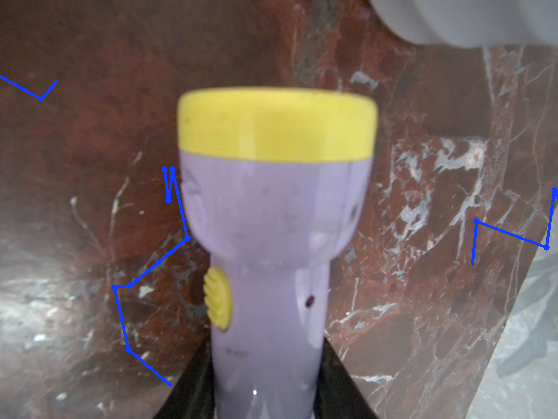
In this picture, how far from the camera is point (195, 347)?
about 9.2 cm
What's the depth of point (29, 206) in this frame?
about 5.7 cm
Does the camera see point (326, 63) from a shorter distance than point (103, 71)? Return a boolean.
false
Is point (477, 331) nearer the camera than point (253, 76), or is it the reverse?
point (253, 76)
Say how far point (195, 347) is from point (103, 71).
about 9.2 cm
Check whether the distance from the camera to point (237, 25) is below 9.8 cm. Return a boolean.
true
